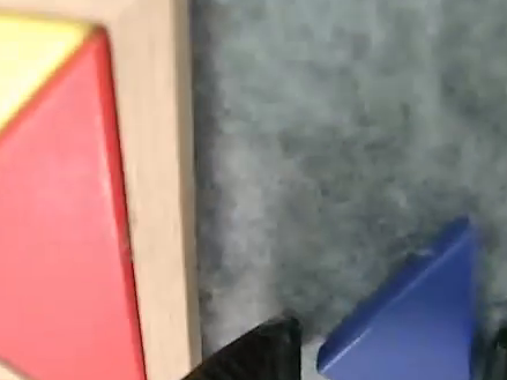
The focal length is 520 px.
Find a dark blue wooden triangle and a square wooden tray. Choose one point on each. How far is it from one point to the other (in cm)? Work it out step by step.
Dark blue wooden triangle: at (415, 326), depth ≈ 10.7 cm
Square wooden tray: at (155, 140), depth ≈ 8.6 cm
Difference in the image plane ≈ 5.7 cm
Depth difference = 10.7 - 8.6 = 2.1 cm
Straight-line distance = √(difference in the image plane² + depth difference²) = √(5.7² + 2.1²) = 6.1 cm
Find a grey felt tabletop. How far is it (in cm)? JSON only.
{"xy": [426, 84], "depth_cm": 8.8}
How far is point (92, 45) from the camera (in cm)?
7.8
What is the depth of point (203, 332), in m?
0.121
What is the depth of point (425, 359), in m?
0.111
